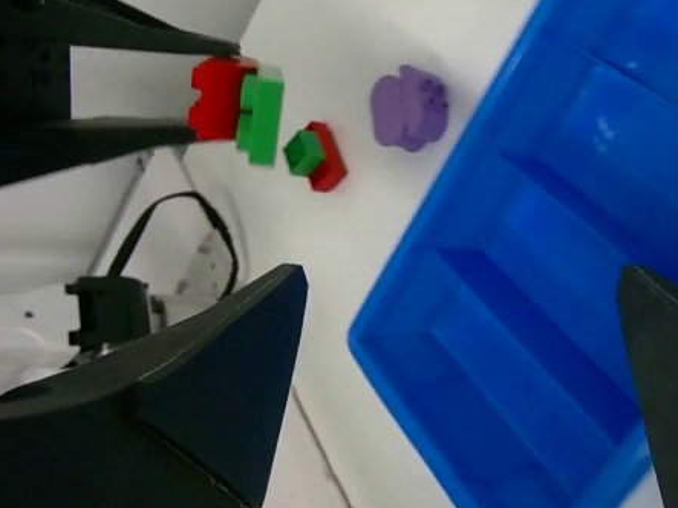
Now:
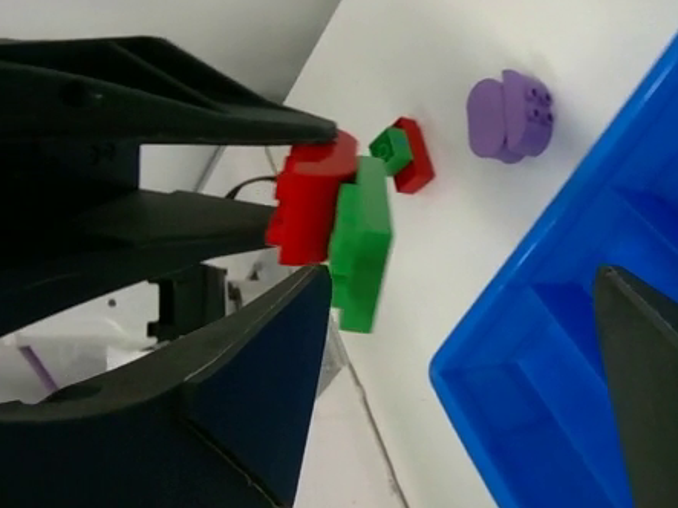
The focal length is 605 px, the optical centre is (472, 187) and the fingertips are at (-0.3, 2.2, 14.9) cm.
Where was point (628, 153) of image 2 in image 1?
[503, 118]
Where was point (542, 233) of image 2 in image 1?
[437, 197]
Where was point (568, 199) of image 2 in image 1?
[457, 164]
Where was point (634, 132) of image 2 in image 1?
[504, 97]
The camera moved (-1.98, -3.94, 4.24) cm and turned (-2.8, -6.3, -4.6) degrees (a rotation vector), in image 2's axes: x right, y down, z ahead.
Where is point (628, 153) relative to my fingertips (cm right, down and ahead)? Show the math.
Match in image 1: (503, 118)
Lens distortion: small
Corrected for the turn = (503, 118) rotated by (2.8, 6.3, 4.6) degrees = (578, 92)
Shift in y = 92 - 153 = -61 px
Pixels from centre = 92 - 187 = -95 px
Depth = (focal length * move down - pixels from centre * move ahead) / shift = (605 * (-3.94) - (-95) * 4.24) / (-61) = (-2383.7 - (-402.8)) / (-61) = -1980.9 / (-61) = 32.5 cm
Right of the camera = (x - centre x) * depth / focal length = (628 - 472) * 32.5 / 605 = 8.4 cm
Down from the camera = (y - centre y) * depth / focal length = (153 - 187) * 32.5 / 605 = -1.8 cm
Offset = (right, down, depth) - fingertips = (8.4, -1.8, 32.5) - (-0.3, 2.2, 14.9) = (8.7, -4.0, 17.6) cm
Between the fingers? no
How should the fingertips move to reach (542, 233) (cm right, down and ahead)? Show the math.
Match in image 1: (437, 197)
Lens distortion: small
Corrected for the turn = (437, 197) rotated by (2.8, 6.3, 4.6) degrees = (504, 167)
Shift in y = 167 - 233 = -66 px
Pixels from centre = 167 - 187 = -20 px
Depth = (focal length * move down - pixels from centre * move ahead) / shift = (605 * (-3.94) - (-20) * 4.24) / (-66) = (-2383.7 - (-84.8)) / (-66) = -2298.9 / (-66) = 34.8 cm
Right of the camera = (x - centre x) * depth / focal length = (542 - 472) * 34.8 / 605 = 4.0 cm
Down from the camera = (y - centre y) * depth / focal length = (233 - 187) * 34.8 / 605 = 2.6 cm
Offset = (right, down, depth) - fingertips = (4.0, 2.6, 34.8) - (-0.3, 2.2, 14.9) = (4.3, 0.4, 19.9) cm
Between the fingers? no
